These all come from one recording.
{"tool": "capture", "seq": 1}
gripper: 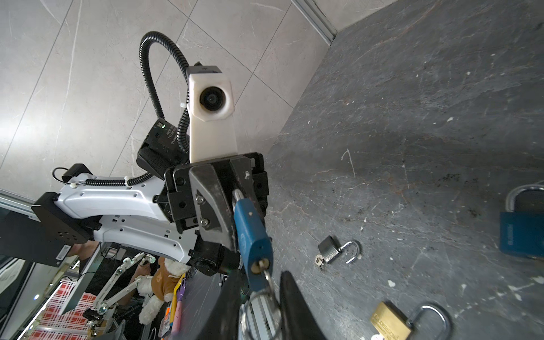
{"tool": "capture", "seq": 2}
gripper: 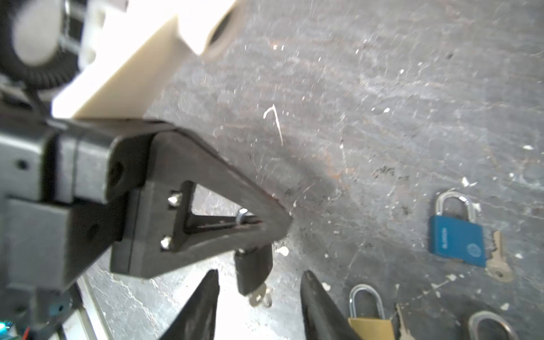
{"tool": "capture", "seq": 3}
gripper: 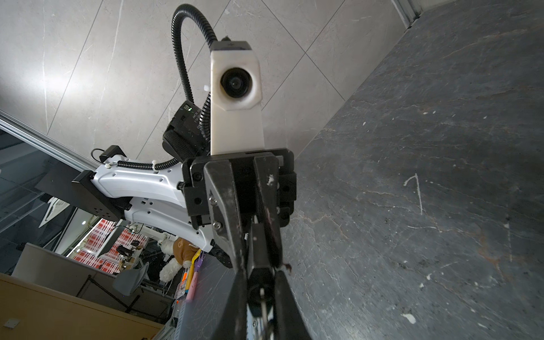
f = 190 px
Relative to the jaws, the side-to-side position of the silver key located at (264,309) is 0.3 centimetres right.
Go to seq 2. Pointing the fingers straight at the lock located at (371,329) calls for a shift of 9.8 centimetres right and 10.1 centimetres down.
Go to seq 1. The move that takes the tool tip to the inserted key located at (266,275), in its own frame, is 0.4 centimetres right, 0.1 centimetres up and 0.1 centimetres forward.
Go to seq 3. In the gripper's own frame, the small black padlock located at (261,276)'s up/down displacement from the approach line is 1.2 centimetres up.
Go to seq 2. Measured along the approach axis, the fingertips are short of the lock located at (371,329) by 2.6 centimetres.
